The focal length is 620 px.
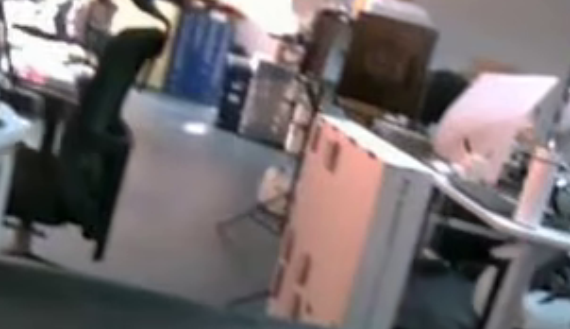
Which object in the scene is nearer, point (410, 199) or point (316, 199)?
point (410, 199)

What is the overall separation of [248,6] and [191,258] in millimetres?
4994

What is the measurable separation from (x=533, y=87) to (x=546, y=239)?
4.089 ft

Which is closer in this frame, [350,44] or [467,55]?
[350,44]

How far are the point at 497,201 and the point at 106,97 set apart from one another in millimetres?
1118

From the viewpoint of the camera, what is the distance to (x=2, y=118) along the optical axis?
1076 mm

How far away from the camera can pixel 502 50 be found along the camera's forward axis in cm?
771.8

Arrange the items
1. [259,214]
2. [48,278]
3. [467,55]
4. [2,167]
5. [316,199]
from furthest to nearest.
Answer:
[467,55], [259,214], [316,199], [2,167], [48,278]

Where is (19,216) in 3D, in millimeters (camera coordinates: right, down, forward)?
(-700, 142, 1777)

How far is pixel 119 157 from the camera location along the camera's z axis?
198.7 cm

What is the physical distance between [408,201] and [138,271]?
5.374 ft

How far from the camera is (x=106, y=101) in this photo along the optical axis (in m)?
1.832

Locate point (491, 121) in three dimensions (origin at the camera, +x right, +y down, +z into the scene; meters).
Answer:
(0.878, -0.182, 2.549)

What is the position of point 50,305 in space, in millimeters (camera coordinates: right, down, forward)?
(-184, 112, 519)

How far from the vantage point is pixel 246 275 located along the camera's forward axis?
2.848 metres

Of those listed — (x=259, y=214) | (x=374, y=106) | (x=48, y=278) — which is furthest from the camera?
(x=259, y=214)

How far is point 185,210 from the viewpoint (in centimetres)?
349.6

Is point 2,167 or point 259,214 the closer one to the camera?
point 2,167

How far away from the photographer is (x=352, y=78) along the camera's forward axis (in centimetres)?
225.7

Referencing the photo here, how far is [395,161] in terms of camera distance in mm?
1236

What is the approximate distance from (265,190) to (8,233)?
6.910 ft

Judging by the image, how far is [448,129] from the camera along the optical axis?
2.933 m

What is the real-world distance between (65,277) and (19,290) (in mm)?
46
